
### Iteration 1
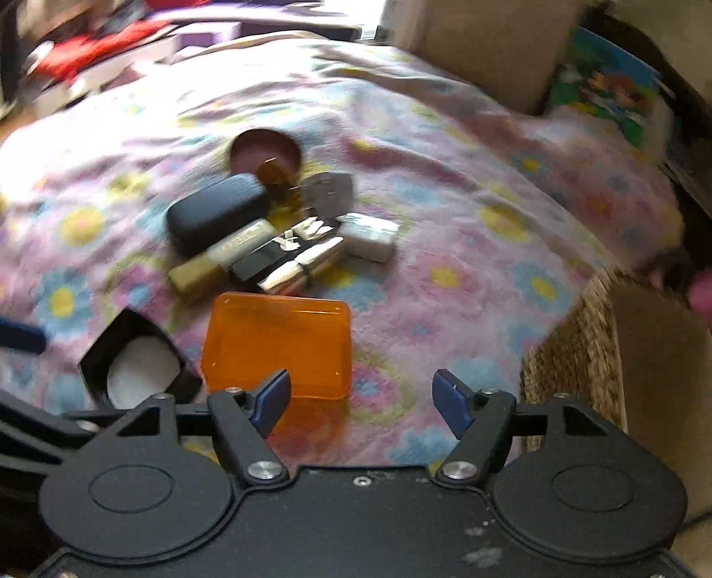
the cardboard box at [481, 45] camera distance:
58.9 centimeters

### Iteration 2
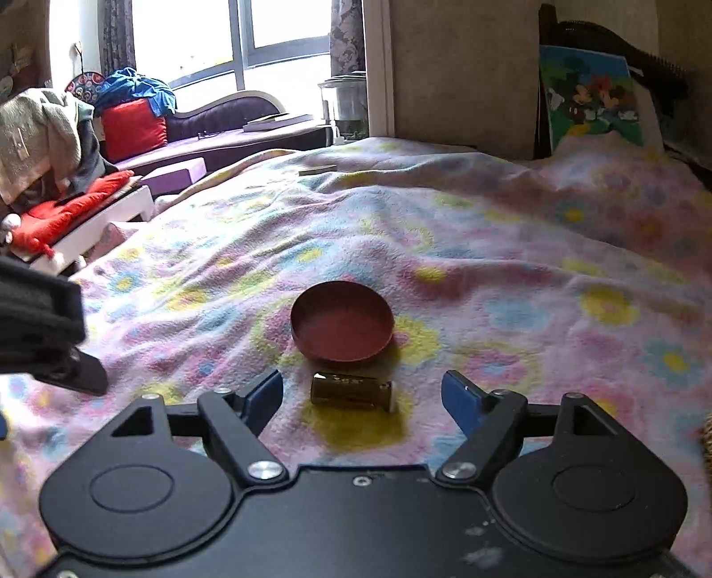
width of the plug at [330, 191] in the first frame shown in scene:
4.4 centimeters
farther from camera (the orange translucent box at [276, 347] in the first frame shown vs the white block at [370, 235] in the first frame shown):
The white block
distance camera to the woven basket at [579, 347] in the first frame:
14.2 centimeters
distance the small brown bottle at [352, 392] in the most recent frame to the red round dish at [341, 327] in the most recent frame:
5.6 centimeters
